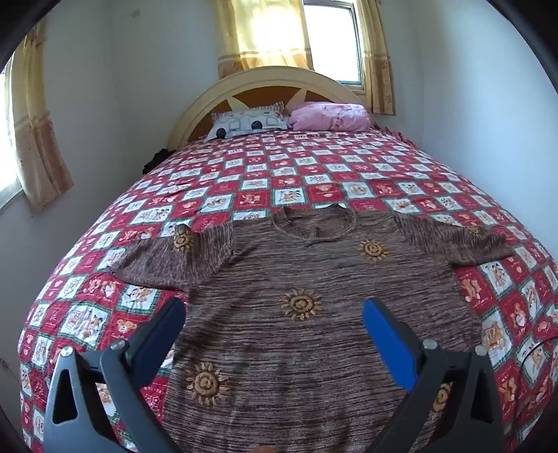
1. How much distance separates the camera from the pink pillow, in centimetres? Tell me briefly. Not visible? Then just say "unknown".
Somewhere near 125.2 cm.
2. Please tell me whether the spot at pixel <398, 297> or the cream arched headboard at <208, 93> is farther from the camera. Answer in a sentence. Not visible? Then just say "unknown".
The cream arched headboard at <208, 93> is further.
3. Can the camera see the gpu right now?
No
